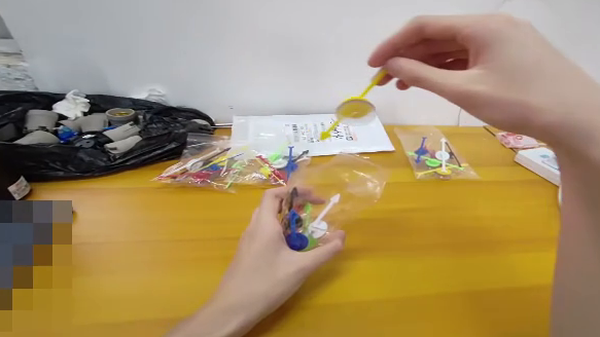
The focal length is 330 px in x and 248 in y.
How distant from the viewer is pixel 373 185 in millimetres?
294

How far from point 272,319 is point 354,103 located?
0.255 m

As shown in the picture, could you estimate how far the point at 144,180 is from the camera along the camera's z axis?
0.482 m

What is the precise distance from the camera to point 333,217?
40.6cm

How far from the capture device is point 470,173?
477mm

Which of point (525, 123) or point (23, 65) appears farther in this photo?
point (23, 65)

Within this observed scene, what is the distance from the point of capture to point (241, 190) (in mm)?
470

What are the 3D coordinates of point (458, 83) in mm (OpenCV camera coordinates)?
(83, -59, 153)

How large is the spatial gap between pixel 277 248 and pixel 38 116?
1.688 feet

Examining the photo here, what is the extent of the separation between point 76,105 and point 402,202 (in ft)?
1.915

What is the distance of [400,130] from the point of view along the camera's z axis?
57.8 centimetres

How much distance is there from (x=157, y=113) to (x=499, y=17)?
1.794ft

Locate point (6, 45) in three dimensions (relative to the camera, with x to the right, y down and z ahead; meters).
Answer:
(-0.519, -0.301, 0.663)

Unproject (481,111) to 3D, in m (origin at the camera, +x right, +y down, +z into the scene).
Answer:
(0.093, -0.038, 0.150)

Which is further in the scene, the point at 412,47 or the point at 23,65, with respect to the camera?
the point at 23,65

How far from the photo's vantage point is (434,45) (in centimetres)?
18.7

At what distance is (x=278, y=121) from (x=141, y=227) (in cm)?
30.4

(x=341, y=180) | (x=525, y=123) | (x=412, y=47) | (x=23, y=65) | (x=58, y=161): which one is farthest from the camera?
(x=23, y=65)

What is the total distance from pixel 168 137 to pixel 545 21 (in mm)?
688

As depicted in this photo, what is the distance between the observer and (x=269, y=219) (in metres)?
0.306

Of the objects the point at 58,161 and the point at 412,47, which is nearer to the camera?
the point at 412,47

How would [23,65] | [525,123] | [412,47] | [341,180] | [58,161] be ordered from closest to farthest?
[525,123] < [412,47] < [341,180] < [58,161] < [23,65]

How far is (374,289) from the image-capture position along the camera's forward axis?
31.9 cm
